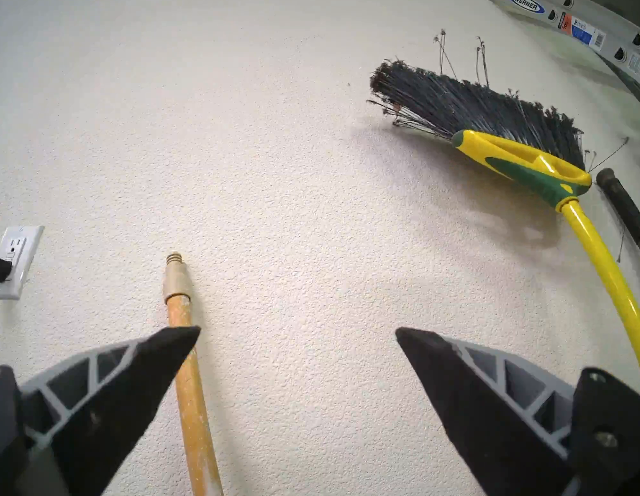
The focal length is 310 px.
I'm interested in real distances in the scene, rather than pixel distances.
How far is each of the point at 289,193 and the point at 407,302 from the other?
0.225m

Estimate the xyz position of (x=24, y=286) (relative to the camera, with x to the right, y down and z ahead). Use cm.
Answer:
(-39.0, 5.1, 33.8)

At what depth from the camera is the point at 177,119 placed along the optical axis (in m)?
0.518

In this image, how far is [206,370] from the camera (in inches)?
12.79

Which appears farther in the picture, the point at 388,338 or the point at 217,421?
the point at 388,338

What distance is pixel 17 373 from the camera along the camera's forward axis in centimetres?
28.6

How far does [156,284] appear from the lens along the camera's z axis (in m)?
0.367

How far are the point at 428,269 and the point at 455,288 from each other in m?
0.043

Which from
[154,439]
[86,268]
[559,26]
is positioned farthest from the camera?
[559,26]

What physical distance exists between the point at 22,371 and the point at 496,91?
997mm

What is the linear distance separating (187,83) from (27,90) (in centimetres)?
38.8

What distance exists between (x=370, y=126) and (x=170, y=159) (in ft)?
1.147

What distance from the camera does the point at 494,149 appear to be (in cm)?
37.7

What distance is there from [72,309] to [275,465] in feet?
0.987

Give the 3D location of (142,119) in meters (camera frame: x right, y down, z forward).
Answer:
(-0.315, -0.231, 0.510)

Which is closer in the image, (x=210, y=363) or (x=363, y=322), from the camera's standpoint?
(x=210, y=363)

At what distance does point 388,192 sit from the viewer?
0.484 m

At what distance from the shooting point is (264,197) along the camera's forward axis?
1.482 feet

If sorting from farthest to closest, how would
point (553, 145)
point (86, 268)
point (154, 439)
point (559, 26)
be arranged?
point (559, 26)
point (553, 145)
point (86, 268)
point (154, 439)

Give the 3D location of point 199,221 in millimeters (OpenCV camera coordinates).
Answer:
(-167, -37, 419)

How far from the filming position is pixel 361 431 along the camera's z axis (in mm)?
314

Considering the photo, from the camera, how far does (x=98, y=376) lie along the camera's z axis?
0.067 m

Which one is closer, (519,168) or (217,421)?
(217,421)
